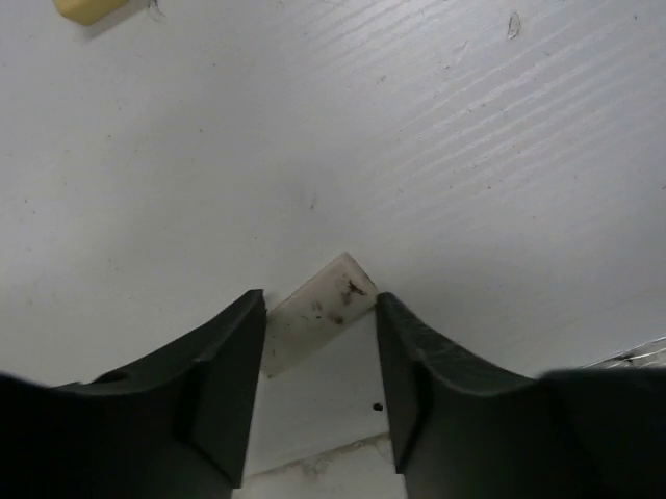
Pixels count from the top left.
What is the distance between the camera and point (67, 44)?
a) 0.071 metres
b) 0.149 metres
b) 0.149 metres
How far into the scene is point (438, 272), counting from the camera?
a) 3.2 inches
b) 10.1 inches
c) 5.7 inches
c) 5.7 inches
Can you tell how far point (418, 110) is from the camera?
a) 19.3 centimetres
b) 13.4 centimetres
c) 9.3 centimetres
b) 13.4 centimetres
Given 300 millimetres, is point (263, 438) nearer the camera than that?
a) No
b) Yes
b) Yes
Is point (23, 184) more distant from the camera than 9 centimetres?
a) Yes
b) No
a) Yes
